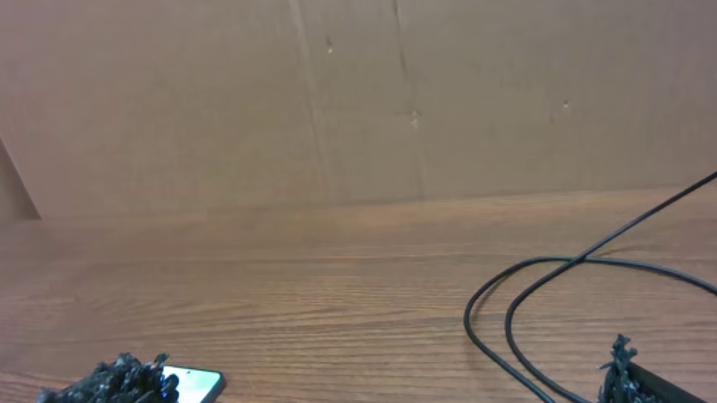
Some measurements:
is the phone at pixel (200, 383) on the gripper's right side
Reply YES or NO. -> NO
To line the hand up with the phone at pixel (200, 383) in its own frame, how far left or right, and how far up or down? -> left: 0.152 metres and down: 0.212 metres
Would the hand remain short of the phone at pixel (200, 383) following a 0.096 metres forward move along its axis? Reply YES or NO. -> YES
